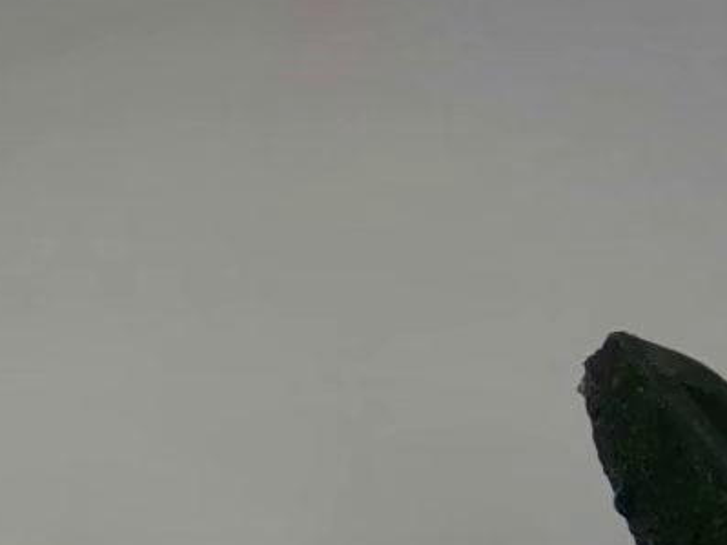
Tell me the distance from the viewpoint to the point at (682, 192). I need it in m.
about 0.404 metres
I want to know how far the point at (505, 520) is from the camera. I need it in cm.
about 28.9 centimetres
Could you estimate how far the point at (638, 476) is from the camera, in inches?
about 4.8 inches
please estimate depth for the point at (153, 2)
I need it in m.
about 0.507 metres
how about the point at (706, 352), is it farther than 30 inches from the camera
no
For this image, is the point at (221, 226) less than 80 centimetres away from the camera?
yes
